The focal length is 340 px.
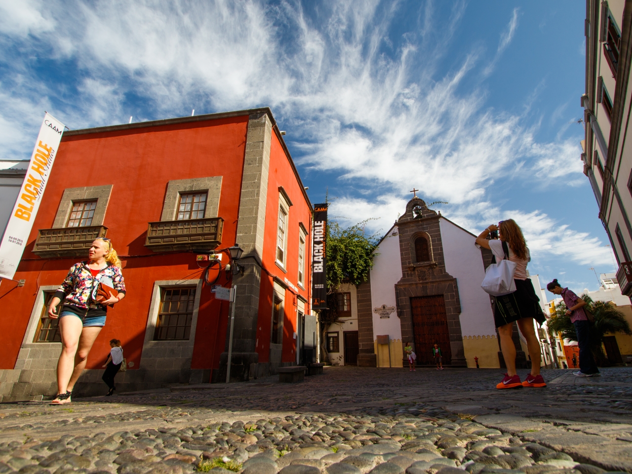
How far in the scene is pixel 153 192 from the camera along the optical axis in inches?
410

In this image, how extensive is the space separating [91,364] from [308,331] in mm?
6227

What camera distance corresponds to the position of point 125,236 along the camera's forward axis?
32.9 feet

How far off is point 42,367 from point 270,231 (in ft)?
22.3

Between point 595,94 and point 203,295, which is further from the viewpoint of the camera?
point 595,94

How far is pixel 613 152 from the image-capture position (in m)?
12.5

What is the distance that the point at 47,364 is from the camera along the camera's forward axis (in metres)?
8.96

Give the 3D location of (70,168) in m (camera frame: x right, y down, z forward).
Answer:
(-8.06, -2.27, 11.53)

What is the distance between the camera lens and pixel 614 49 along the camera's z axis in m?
10.4

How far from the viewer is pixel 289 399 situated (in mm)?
3968

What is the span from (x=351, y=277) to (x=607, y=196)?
13263mm

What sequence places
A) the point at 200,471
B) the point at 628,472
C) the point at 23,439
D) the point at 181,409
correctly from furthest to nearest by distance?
the point at 181,409 > the point at 23,439 > the point at 200,471 > the point at 628,472

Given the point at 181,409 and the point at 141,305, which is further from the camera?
the point at 141,305

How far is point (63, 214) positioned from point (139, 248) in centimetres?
320

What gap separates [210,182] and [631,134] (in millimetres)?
13096

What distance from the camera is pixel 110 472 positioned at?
129cm

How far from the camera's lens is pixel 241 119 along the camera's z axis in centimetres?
1084

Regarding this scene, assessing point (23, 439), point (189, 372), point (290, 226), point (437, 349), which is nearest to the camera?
point (23, 439)

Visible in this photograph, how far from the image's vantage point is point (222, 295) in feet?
25.4

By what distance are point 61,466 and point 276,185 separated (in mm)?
10352

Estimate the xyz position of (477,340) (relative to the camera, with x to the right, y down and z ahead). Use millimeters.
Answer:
(8002, 5118, 16440)

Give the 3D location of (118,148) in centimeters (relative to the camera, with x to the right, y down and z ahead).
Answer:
(-644, -288, 1136)

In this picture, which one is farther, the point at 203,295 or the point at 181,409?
the point at 203,295
